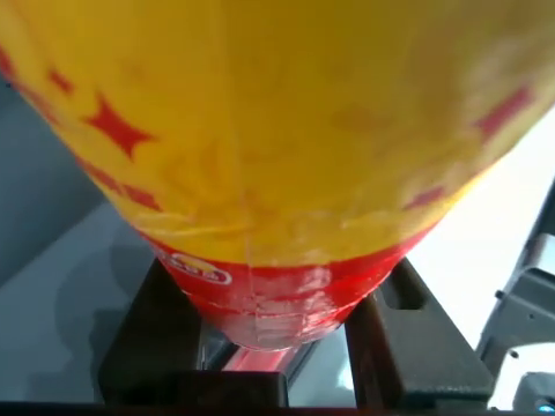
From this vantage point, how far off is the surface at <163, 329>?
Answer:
7.4 centimetres
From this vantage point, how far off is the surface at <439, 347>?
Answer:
7.3 centimetres
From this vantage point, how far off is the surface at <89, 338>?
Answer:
20.9 centimetres
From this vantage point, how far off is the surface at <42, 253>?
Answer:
23.3 centimetres
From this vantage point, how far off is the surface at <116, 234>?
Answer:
24.9 centimetres
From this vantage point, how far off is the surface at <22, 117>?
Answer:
29.9 centimetres
